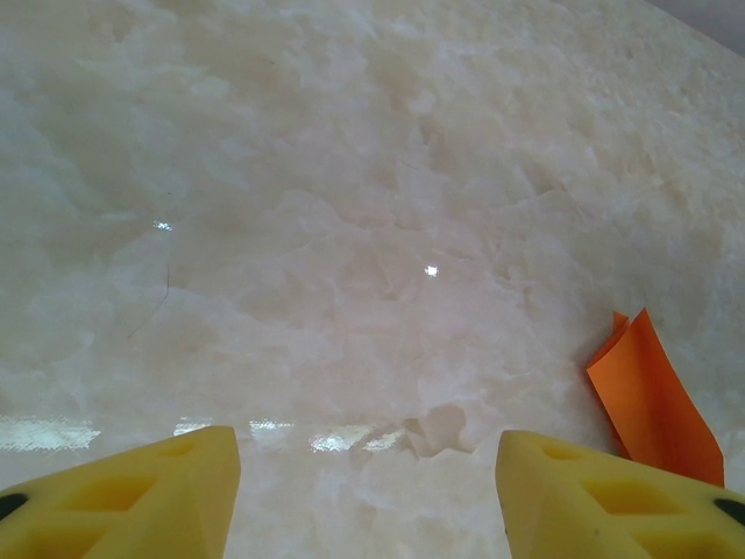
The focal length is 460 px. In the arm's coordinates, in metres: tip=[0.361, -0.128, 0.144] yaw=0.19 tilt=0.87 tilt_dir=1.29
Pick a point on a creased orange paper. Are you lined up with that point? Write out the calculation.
Creased orange paper: at (664, 433)
Going straight down, the gripper lands at: (229, 433)
Gap right in the picture ≈ 0.278 m
Gap up in the picture ≈ -0.001 m
Picture right, in the arm's axes = (cos(yaw), sin(yaw)) = (cos(0.19), sin(0.19)) = (0.982, 0.189)
Picture up, in the arm's axes = (-sin(yaw), cos(yaw)) = (-0.189, 0.982)
Move = gap right × picture right + gap up × picture up = 0.278 × (0.982, 0.189) + (-0.001) × (-0.189, 0.982) = (0.273, 0.052) m
Goal = tip + move = (0.361, -0.128) + (0.273, 0.052) = (0.634, -0.076) m
Length of the move = √(0.273² + 0.052²) = 0.278 m
Lined up (within 0.02 m)? 0.278 ≥ 0.02, so no
